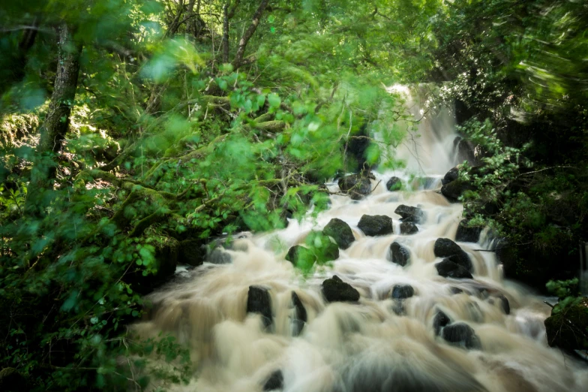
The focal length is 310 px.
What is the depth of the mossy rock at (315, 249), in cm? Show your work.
Endpoints: (285, 258), (338, 245)
Physical size ≈ 39.9 cm
Size in the image = √((338 − 285)² + (258 − 245)²) = 55 px
Depth = focal length × physical size / size in the image = 310 × 39.9 / 55 = 224.9 cm
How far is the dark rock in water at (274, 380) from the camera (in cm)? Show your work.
Endpoints: (274, 371), (274, 390)
Physical size ≈ 26.6 cm
Size in the image = 390 − 371 = 19 px
Depth = focal length × physical size / size in the image = 310 × 26.6 / 19 = 434.0 cm
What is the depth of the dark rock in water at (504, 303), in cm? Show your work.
Endpoints: (501, 294), (508, 314)
Physical size ≈ 39.8 cm
Size in the image = √((508 − 501)² + (314 − 294)²) = 21 px
Depth = focal length × physical size / size in the image = 310 × 39.8 / 21 = 587.5 cm
